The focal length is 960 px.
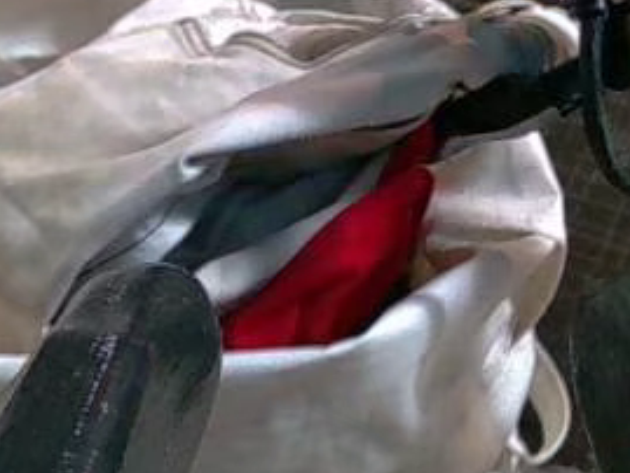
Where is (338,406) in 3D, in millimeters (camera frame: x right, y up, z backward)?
(7, -53, -289)

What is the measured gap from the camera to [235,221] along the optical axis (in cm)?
32.0

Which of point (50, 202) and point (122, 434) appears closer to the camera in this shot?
point (122, 434)

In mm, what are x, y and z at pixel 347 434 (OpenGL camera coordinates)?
(10, -63, -299)

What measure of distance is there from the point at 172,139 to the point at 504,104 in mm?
117

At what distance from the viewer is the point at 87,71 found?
0.364 metres

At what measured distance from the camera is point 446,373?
0.322 m

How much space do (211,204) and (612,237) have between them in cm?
33.0

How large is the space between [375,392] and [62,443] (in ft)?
0.768

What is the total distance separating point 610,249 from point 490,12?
0.273m

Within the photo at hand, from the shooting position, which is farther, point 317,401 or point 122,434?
point 317,401

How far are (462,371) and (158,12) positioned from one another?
0.683ft

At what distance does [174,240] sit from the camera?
0.317m

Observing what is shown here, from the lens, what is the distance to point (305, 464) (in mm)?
299

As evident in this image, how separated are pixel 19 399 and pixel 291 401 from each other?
211 millimetres

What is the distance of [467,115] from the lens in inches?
13.48

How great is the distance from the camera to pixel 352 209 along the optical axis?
0.330m

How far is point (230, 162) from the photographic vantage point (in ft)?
1.037

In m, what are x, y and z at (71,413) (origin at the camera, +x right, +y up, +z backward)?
(-0.018, -0.013, -0.068)

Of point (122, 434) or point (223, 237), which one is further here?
point (223, 237)

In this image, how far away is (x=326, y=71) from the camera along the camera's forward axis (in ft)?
1.068
